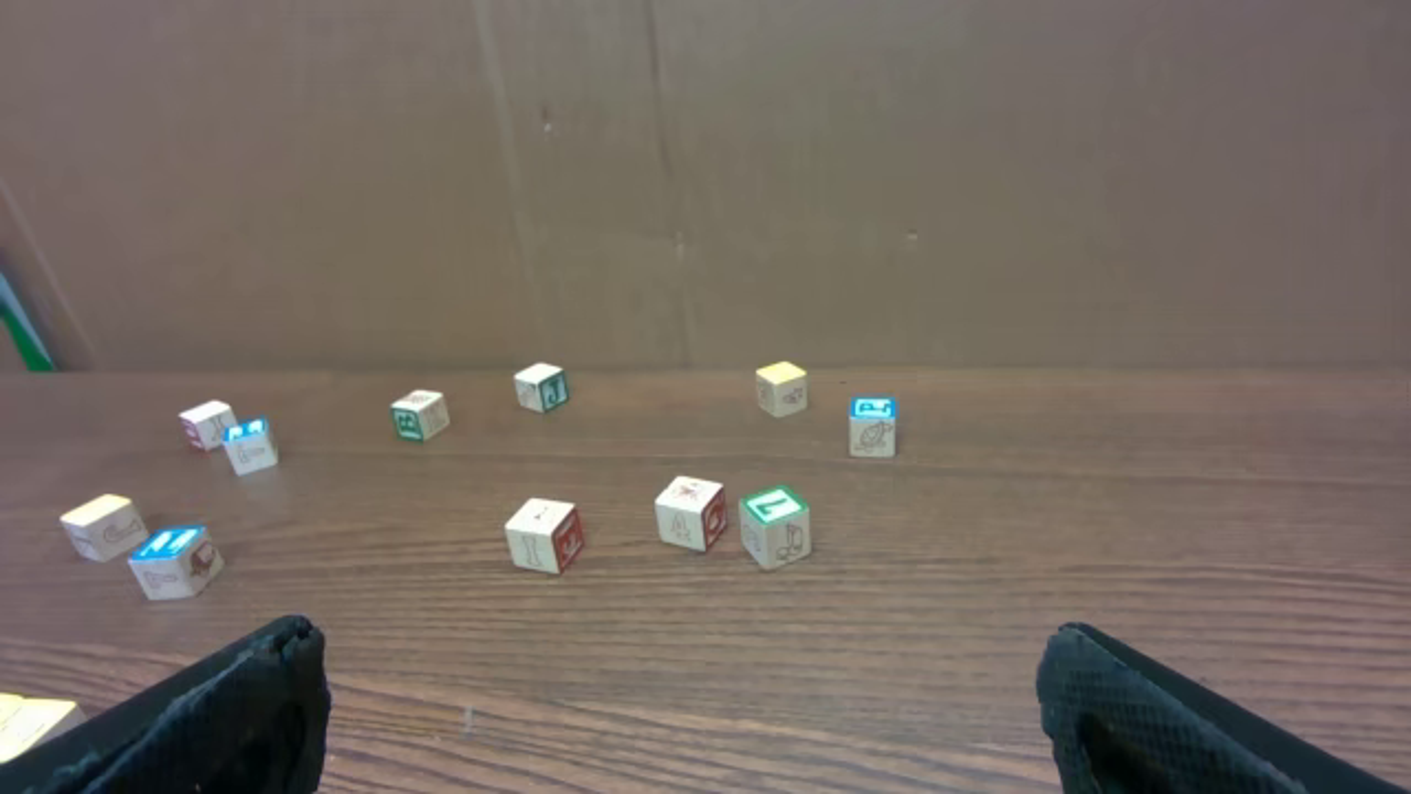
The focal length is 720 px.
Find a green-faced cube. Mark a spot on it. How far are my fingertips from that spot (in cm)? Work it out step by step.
Where the fingertips would meet: pixel (697, 656), depth ≈ 9.5 cm
Green-faced cube: pixel (777, 539), depth ≈ 38.5 cm
Ahead = object depth - fingertip depth = 38.5 - 9.5 = 29.0 cm
Right of the fingertips ≈ 4.2 cm
Down from the fingertips ≈ 4.3 cm
Straight-line distance = √(ahead² + right² + down²) = √(29.0² + 4.2² + 4.3²) = 29.6 cm
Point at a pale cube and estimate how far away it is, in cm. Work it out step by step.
Position in the image: (104, 528)
Opposite edges: (91, 500), (118, 553)
Apparent size = √((118 - 91)² + (553 - 500)²) = 59 px
True size ≈ 3.9 cm
Depth = focal length × true size / apparent size = 720 × 3.9 / 59 = 47.6 cm
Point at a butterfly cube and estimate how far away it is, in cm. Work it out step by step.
Position in the image: (693, 497)
Opposite edges: (655, 513), (726, 513)
Apparent size = 726 - 655 = 71 px
True size ≈ 4.1 cm
Depth = focal length × true size / apparent size = 720 × 4.1 / 71 = 41.6 cm
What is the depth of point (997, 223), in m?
0.536
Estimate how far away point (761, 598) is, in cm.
36.9
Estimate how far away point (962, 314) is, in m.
0.573
